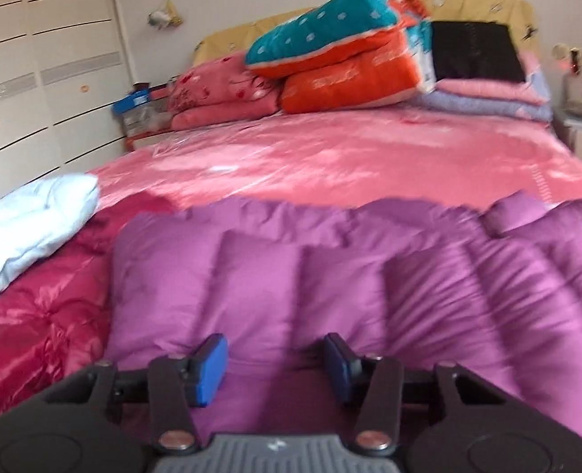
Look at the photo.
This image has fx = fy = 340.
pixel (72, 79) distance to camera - 1.722 m
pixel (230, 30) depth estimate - 1.620 m
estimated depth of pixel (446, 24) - 0.985 m
